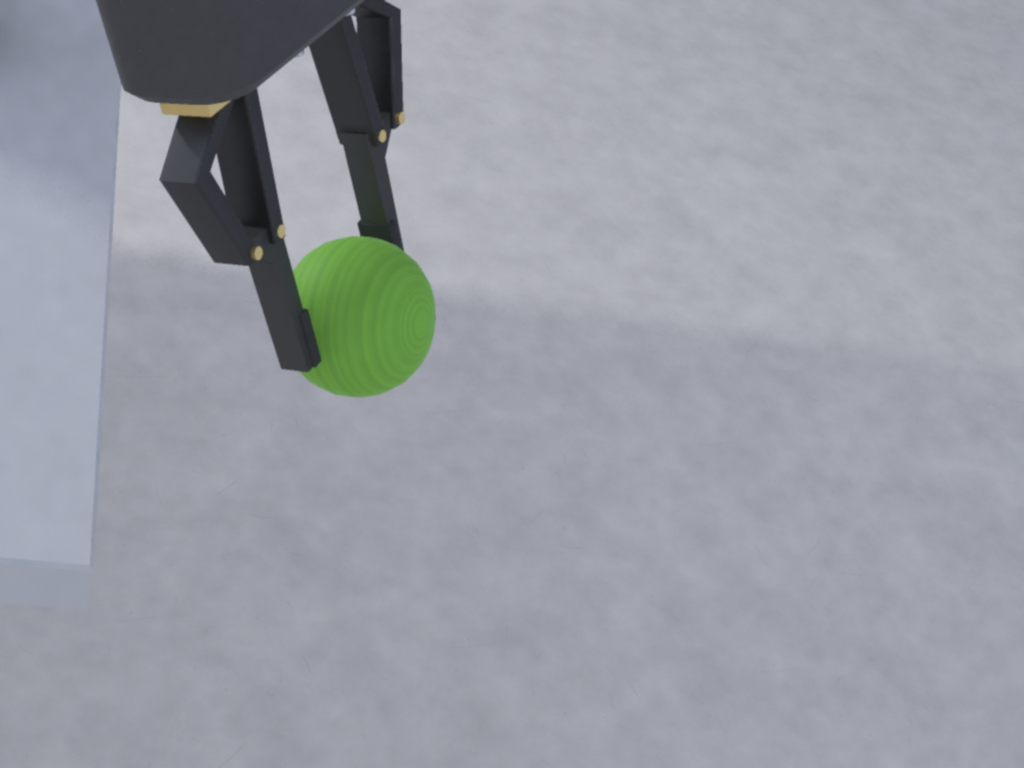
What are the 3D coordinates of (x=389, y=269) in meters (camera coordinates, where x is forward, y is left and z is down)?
(0.660, 0.044, -0.041)

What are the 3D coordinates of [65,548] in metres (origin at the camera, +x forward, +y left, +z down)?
(0.791, 0.194, 0.071)

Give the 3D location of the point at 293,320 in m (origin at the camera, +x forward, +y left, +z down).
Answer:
(0.641, 0.077, -0.022)

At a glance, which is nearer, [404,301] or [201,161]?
[201,161]

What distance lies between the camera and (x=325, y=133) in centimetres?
221.6

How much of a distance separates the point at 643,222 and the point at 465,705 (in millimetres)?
823

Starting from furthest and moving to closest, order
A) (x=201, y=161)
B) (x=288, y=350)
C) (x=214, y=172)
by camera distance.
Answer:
(x=214, y=172), (x=288, y=350), (x=201, y=161)

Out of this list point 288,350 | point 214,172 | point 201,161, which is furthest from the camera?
point 214,172

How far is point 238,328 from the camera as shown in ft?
6.290

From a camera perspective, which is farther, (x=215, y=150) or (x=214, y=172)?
(x=214, y=172)

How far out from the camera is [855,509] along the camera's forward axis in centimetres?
198.1

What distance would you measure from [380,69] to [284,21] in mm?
102

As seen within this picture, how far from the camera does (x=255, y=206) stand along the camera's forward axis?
61.7 centimetres

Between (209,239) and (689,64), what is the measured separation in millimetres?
2048

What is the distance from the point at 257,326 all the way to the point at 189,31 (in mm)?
1383

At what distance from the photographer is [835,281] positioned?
228.9 cm

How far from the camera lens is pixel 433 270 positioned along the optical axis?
2080 mm

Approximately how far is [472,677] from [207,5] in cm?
117.5

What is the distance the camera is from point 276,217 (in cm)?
61.9

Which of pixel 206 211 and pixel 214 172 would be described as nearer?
pixel 206 211

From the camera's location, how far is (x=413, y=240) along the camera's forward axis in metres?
2.110

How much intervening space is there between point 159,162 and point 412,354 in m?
1.484

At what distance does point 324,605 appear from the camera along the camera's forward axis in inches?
65.97
